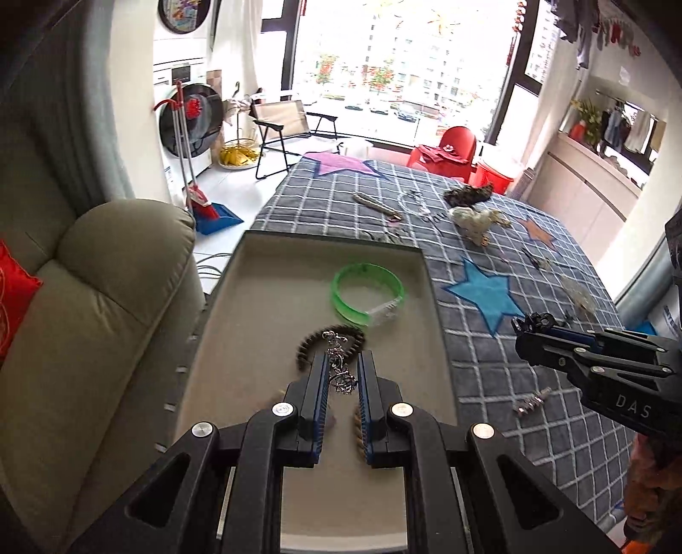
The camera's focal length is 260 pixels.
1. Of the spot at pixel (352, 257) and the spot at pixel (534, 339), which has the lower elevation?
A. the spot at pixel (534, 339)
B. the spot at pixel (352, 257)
B.
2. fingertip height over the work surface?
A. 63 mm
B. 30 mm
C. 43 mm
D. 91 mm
D.
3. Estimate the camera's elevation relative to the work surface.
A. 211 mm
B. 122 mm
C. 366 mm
A.
